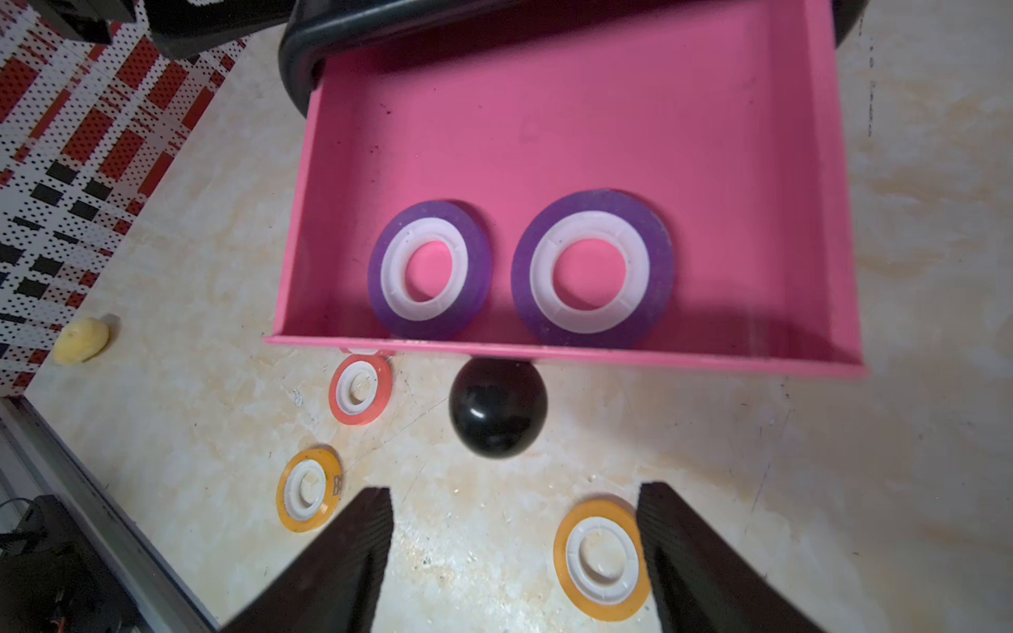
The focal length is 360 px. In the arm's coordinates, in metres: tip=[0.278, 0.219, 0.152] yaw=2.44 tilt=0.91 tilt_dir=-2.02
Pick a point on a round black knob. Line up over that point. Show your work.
Round black knob: pixel (497, 392)
Going straight down, the gripper lands at: (580, 493)
Gap right in the picture ≈ -0.004 m
Gap up in the picture ≈ 0.031 m
Picture right, in the arm's axes = (cos(yaw), sin(yaw)) = (cos(2.44), sin(2.44)) = (-0.764, 0.645)
Picture up, in the arm's axes = (-sin(yaw), cos(yaw)) = (-0.645, -0.764)
Move = gap right · picture right + gap up · picture up = -0.004 · (-0.764, 0.645) + 0.031 · (-0.645, -0.764) = (-0.017, -0.026) m
Goal = tip + move = (0.278, 0.219) + (-0.017, -0.026) = (0.261, 0.193) m
Distance to move = √((-0.017)² + (-0.026)²) = 0.031 m
Lined up already (within 0.02 m)? 0.031 ≥ 0.02, so no
